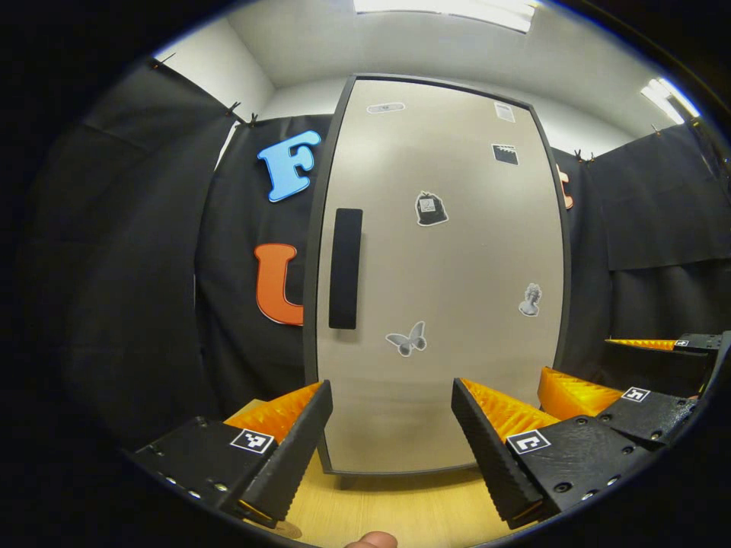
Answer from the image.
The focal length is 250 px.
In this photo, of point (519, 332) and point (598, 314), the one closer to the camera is point (519, 332).
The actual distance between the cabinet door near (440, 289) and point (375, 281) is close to 3 in.
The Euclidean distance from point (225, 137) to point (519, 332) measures 47 in.
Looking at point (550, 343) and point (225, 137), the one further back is point (225, 137).
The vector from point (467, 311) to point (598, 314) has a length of 41 in.
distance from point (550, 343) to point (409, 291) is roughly 10 in
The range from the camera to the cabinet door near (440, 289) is 11 in.
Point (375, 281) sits 11 in from the camera.
